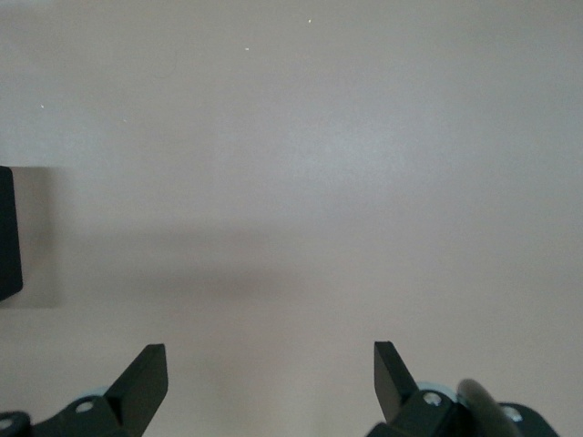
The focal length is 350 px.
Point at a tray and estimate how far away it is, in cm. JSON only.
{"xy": [7, 232], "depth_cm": 57.6}
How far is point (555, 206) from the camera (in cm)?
61.5
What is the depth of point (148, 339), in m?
0.641
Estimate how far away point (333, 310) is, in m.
0.636
